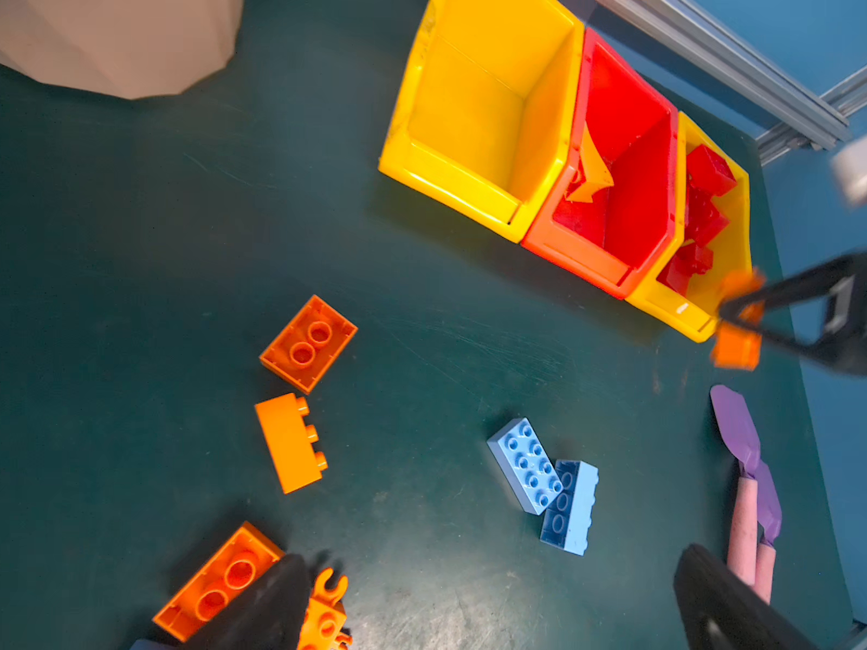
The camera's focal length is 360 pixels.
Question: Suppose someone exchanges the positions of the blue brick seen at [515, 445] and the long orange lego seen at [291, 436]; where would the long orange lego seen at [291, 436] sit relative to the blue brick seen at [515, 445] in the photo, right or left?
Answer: right

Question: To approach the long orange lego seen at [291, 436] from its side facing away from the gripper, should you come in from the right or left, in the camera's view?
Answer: left

